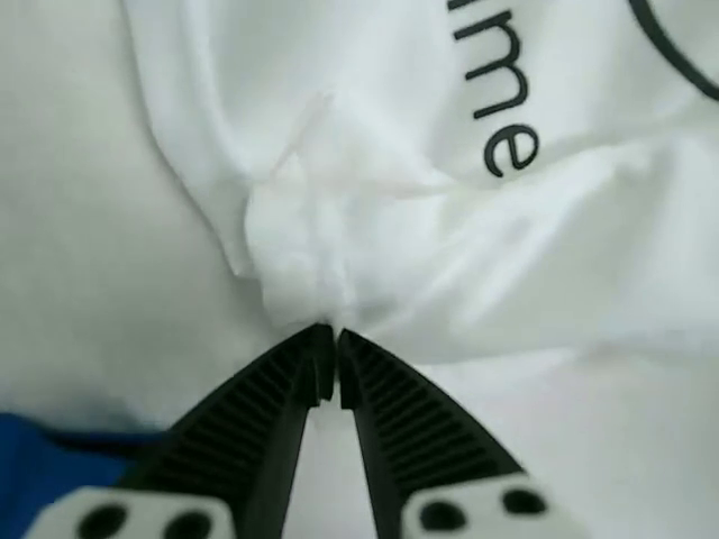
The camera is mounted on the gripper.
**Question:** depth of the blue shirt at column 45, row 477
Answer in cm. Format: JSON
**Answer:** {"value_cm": 12}

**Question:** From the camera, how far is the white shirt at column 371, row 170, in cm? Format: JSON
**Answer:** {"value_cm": 12}

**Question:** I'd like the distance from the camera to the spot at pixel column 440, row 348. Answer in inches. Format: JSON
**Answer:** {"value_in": 5}

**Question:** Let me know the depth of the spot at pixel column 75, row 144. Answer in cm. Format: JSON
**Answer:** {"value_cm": 12}

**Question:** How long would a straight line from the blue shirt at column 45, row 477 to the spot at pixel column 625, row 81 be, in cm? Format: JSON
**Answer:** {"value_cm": 17}

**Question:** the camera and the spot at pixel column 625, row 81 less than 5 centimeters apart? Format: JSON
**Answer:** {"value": false}

